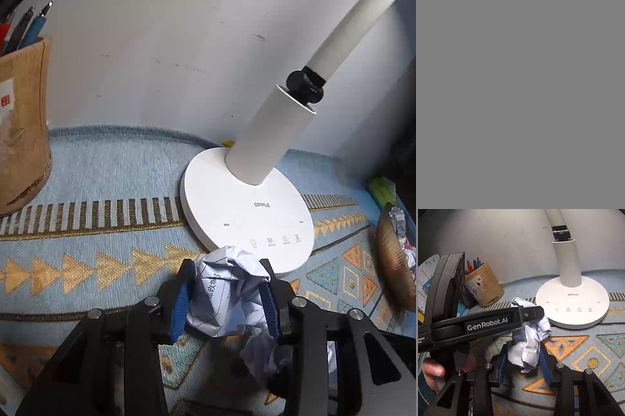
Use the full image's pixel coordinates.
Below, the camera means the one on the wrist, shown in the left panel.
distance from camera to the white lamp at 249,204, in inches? 7.3
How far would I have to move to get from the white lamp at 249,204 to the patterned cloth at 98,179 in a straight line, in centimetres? 14.3
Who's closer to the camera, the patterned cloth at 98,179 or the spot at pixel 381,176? patterned cloth at 98,179
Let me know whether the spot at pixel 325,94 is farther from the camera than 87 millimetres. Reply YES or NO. YES
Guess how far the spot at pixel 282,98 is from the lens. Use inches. 5.4
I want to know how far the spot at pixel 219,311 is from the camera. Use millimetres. 93
